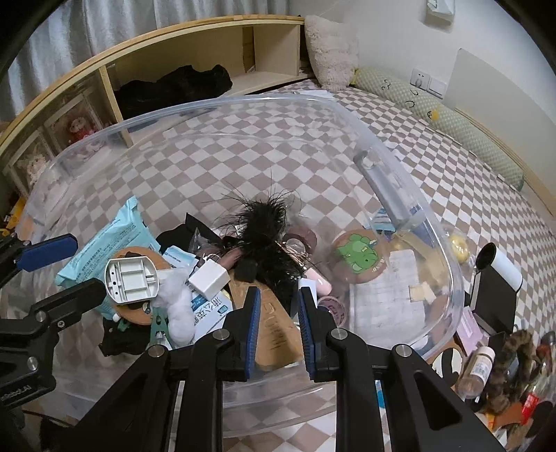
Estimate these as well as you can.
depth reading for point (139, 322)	7.2 in
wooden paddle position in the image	(276, 330)
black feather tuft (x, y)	(264, 219)
